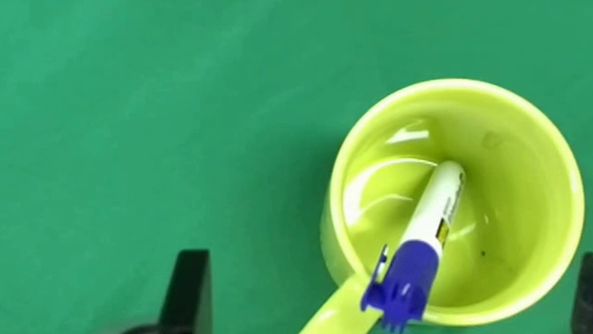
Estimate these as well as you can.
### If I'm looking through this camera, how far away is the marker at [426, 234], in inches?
approx. 9.4 inches

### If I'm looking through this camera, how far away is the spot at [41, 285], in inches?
approx. 12.5 inches

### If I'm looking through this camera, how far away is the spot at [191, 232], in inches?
approx. 12.8 inches

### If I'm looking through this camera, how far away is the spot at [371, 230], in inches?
approx. 12.7 inches

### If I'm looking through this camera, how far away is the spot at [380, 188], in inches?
approx. 12.8 inches

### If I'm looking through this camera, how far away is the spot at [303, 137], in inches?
approx. 13.3 inches

